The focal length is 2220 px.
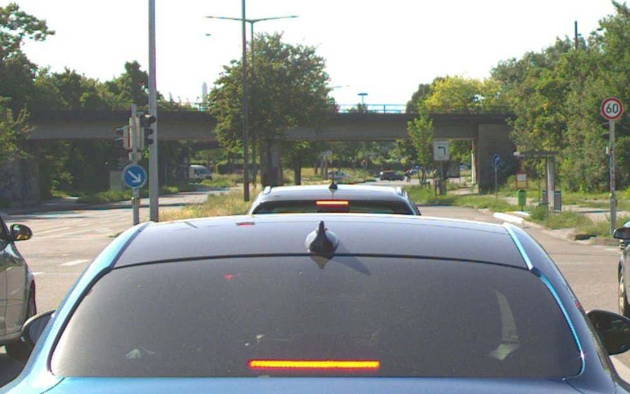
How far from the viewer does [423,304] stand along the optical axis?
5.19 meters

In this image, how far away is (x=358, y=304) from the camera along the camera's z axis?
516 cm

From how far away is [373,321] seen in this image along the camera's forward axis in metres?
4.73

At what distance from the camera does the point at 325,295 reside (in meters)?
5.11

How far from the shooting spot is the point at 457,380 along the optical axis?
4.61 meters

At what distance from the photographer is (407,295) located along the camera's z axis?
516 centimetres

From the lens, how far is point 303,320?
4679 mm
